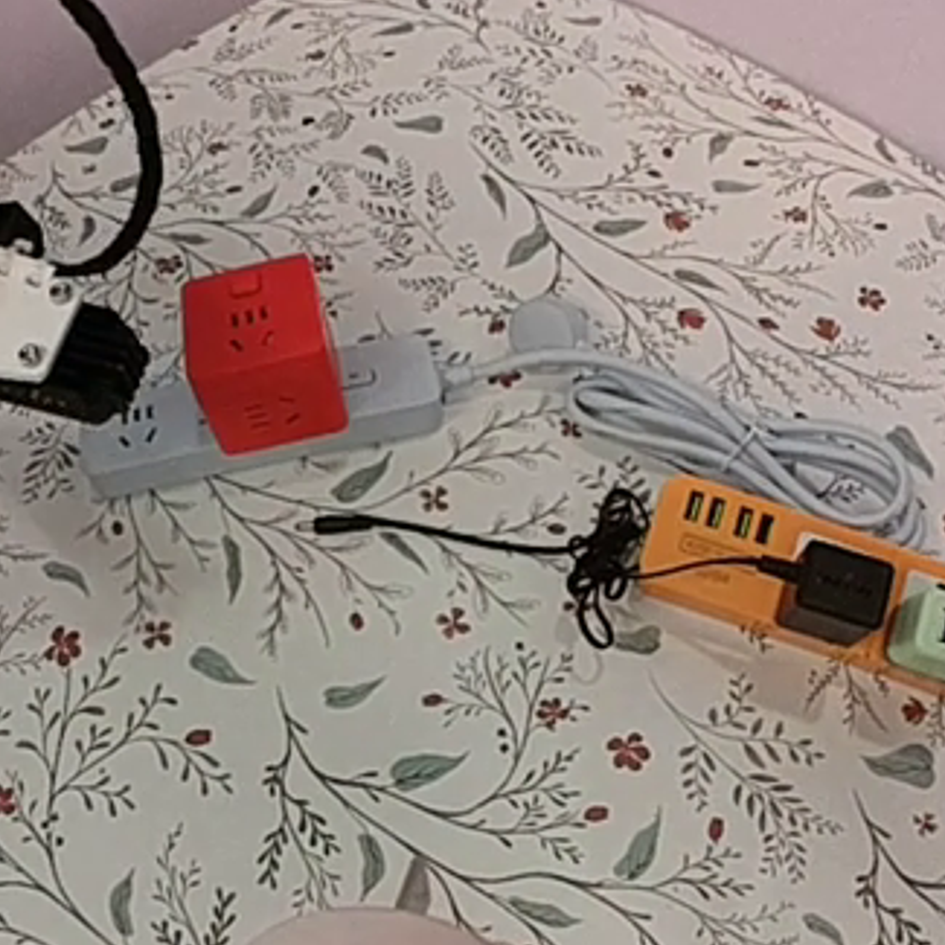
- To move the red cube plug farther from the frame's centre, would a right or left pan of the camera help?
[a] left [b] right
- b
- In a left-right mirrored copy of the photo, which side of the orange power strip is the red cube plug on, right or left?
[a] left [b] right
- b
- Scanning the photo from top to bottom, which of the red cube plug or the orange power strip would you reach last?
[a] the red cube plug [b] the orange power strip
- b
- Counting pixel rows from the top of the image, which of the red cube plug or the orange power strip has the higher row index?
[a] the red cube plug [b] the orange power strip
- b
